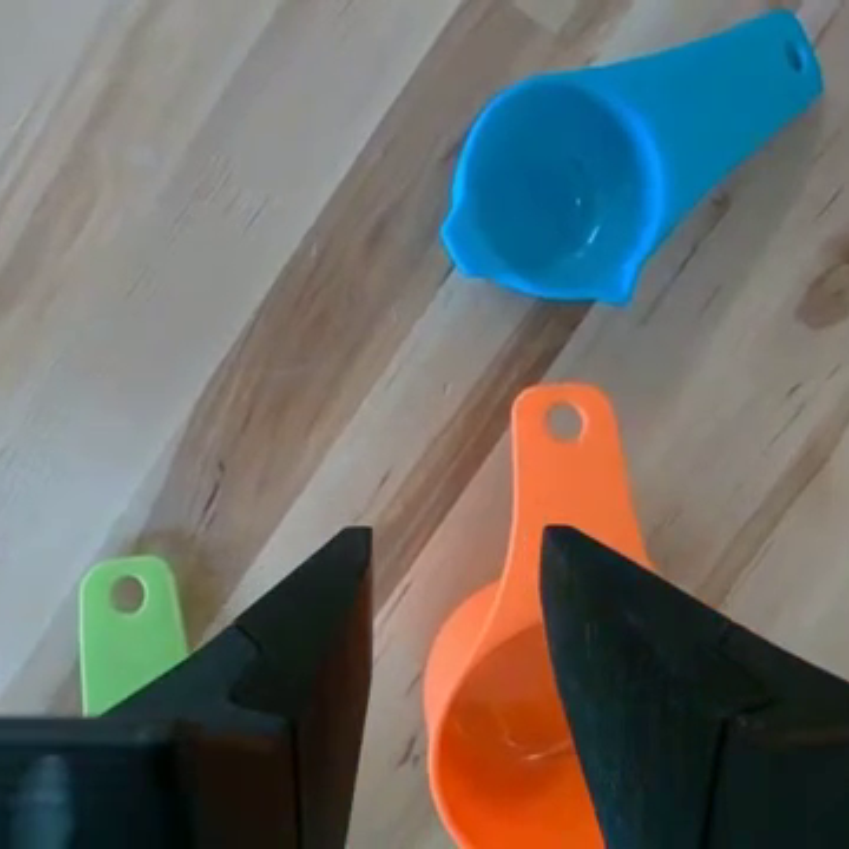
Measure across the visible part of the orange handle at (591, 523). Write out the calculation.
Physical span ≈ 3.4 cm
Opposite edges: (514, 512), (638, 530)
Apparent span = √((638 − 514)² + (530 − 512)²) = 125 px
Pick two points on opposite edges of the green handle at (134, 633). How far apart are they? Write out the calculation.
Physical span ≈ 3.0 cm
Opposite edges: (81, 639), (182, 629)
Apparent span = √((182 − 81)² + (639 − 629)²) = 101 px
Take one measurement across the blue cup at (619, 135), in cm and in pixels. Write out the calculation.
Physical span ≈ 5.4 cm
Opposite edges: (553, 73), (693, 204)
Apparent span = √((693 − 553)² + (204 − 73)²) = 192 px
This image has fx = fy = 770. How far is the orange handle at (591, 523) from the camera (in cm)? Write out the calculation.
Depth = focal length × physical span / apparent span = 770 × 3.4 / 125 = 20.9 cm
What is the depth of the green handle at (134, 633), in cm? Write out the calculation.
Depth = focal length × physical span / apparent span = 770 × 3.0 / 101 = 22.9 cm
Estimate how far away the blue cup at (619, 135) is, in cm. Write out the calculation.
Depth = focal length × physical span / apparent span = 770 × 5.4 / 192 = 21.7 cm
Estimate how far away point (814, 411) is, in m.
0.26
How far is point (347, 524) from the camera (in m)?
0.25
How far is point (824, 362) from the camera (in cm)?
25.5
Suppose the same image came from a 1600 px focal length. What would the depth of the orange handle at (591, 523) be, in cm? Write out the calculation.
Depth = focal length × physical span / apparent span = 1600 × 3.4 / 125 = 43.5 cm
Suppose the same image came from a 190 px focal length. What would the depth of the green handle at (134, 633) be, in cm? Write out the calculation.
Depth = focal length × physical span / apparent span = 190 × 3.0 / 101 = 5.6 cm
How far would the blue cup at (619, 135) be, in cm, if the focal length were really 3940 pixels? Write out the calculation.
Depth = focal length × physical span / apparent span = 3940 × 5.4 / 192 = 110.8 cm
